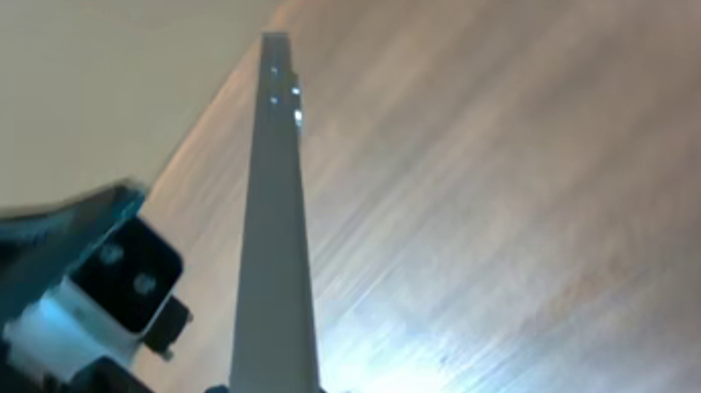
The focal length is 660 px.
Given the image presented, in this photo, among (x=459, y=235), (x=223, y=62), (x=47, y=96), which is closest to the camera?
(x=459, y=235)

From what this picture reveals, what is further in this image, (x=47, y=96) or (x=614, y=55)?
(x=47, y=96)

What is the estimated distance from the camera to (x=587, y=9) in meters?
0.46

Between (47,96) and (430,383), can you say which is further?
(47,96)

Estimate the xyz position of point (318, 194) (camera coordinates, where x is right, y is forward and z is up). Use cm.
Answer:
(-3.0, 59.7, 0.2)

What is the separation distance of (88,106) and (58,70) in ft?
0.19

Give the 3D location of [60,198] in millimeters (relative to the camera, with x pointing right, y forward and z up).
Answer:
(-319, 691, -3)

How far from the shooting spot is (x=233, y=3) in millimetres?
619

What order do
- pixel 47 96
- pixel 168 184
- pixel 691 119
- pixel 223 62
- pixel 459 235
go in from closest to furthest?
pixel 691 119
pixel 459 235
pixel 47 96
pixel 223 62
pixel 168 184

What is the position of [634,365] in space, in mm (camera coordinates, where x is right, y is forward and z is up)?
(170, 426, -102)

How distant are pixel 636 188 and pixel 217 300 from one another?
16.07 inches

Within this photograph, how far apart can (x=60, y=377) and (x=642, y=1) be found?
408mm

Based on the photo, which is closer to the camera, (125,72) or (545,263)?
(545,263)

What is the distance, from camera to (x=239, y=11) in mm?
629

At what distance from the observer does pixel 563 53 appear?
0.47 m

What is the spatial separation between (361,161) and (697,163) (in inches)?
9.81

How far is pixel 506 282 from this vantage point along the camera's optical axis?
0.48 meters

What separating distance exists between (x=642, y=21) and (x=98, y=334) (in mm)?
380

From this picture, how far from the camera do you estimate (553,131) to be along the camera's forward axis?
47.0 centimetres

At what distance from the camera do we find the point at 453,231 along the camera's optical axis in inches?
20.07

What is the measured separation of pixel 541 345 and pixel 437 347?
0.261ft

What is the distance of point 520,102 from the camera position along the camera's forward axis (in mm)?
487

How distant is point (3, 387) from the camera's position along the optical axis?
0.18m
